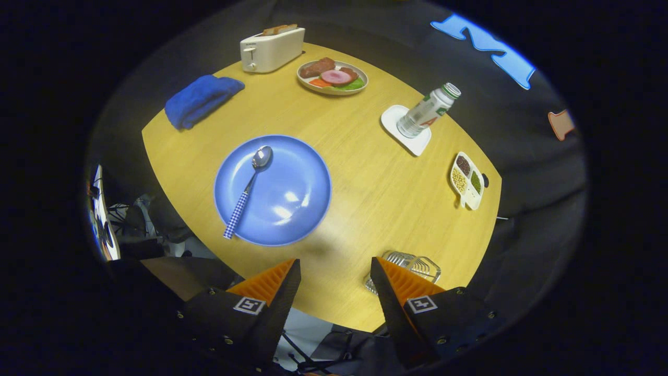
Operator: Is the plate @ [292, 198] at less than 700 mm from the camera?
Robot: Yes.
Operator: Which has more distance from the camera: the desk @ [365, 172] or the spot at pixel [452, 166]?
Robot: The spot at pixel [452, 166].
Operator: Q: distance between the desk @ [365, 172] and the plate @ [292, 198]?
Robot: Approx. 153 mm.
Operator: Checking: how far is the spot at pixel [389, 279] from my camera right now?
Robot: Approx. 105 mm.
Operator: What is the distance between the camera and the spot at pixel [435, 84]?
Robot: Approx. 383 mm.
Operator: If I drew a straight line from the spot at pixel [452, 166] to the spot at pixel [392, 284], how long would it be?
Robot: Approx. 449 mm.
Operator: Can you tell me whether the spot at pixel [433, 245] or the spot at pixel [252, 185] is closer to the camera?
Robot: The spot at pixel [252, 185].
